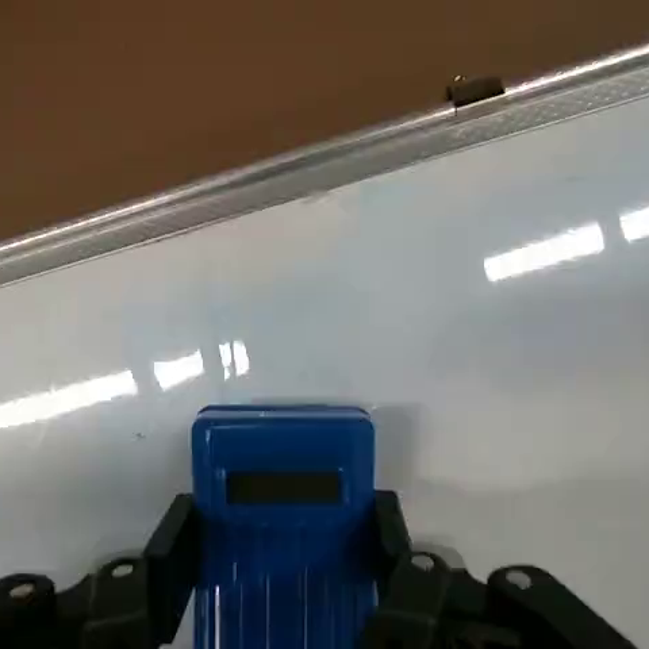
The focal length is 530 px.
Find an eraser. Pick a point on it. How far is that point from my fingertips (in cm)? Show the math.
Where the fingertips would meet: at (289, 510), depth: about 15.6 cm
Eraser: at (281, 487), depth: about 13.7 cm
Ahead = object depth - fingertip depth = 13.7 - 15.6 = -1.9 cm
Right of the fingertips: about -0.1 cm
Down from the fingertips: about -1.3 cm
Distance = sqrt(ahead^2 + right^2 + down^2) = sqrt((-1.9)^2 + (-0.1)^2 + (-1.3)^2) = 2.3 cm
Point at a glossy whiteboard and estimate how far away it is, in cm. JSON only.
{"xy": [494, 340], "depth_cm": 16.9}
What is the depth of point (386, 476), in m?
0.172
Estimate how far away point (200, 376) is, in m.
0.182
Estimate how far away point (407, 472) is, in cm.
17.1
